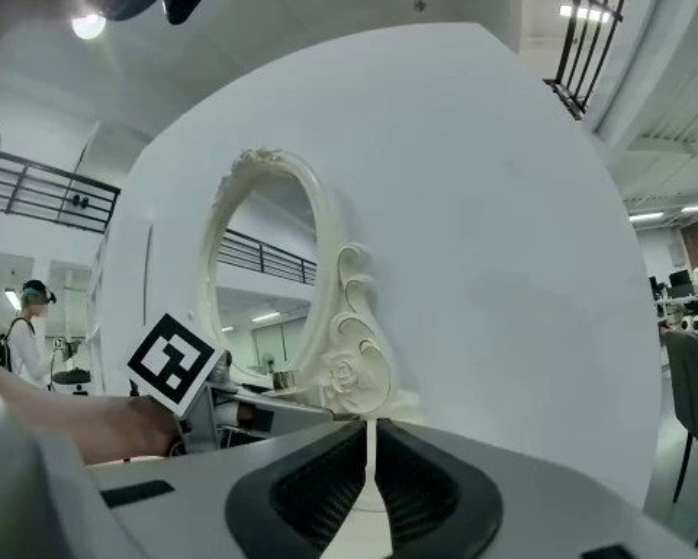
how far away is point (296, 391) from point (167, 341)
Give it in centimetres. Roughly is fine. Format: JSON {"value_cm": 13}
Find the depth of point (447, 289). Give it in centimetres. Roughly is fine. Format: JSON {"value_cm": 39}
Which is closer to where the photo was taken from, point (264, 131) or point (469, 333)? Format: JSON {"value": "point (469, 333)"}
